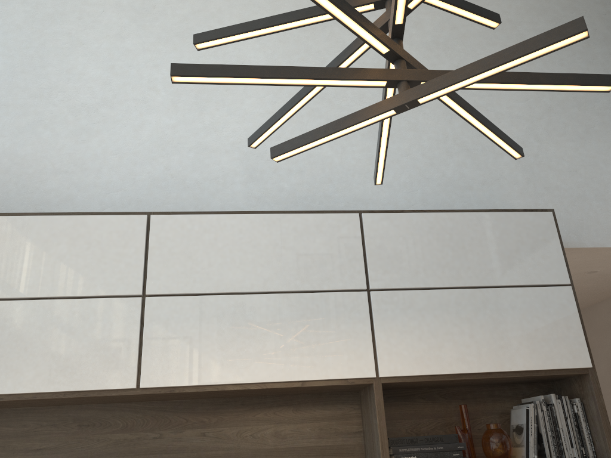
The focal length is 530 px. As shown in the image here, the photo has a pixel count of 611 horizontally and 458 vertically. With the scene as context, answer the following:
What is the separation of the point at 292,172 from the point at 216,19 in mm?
1192

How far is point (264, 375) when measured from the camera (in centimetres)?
222

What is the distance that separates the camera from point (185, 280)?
7.70 ft

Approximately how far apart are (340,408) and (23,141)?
221 cm

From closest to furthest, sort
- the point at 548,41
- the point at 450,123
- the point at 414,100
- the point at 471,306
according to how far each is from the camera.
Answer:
the point at 548,41 → the point at 414,100 → the point at 471,306 → the point at 450,123

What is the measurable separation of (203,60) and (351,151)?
1077 millimetres

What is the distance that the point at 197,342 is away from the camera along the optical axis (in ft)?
7.37

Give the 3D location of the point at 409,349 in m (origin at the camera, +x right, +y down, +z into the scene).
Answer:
(0.46, 0.53, 2.33)

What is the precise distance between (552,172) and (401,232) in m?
1.27

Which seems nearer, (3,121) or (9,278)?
(9,278)

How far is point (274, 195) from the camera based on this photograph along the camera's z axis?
9.65 ft

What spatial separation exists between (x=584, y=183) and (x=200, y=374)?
8.19 feet

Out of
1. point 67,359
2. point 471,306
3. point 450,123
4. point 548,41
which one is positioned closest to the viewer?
point 548,41

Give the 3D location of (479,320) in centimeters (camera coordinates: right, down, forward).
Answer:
(79, 42, 242)

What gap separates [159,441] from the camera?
2386mm

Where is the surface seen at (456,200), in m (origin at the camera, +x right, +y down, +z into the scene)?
(0.87, -0.17, 3.05)

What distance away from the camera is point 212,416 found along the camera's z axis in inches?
96.5

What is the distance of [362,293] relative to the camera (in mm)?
2409

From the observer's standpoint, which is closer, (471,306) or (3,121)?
(471,306)

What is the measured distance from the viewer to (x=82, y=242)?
2.37m

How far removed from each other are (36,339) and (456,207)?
2.22m

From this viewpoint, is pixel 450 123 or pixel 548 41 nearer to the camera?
pixel 548 41

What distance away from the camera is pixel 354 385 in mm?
2307
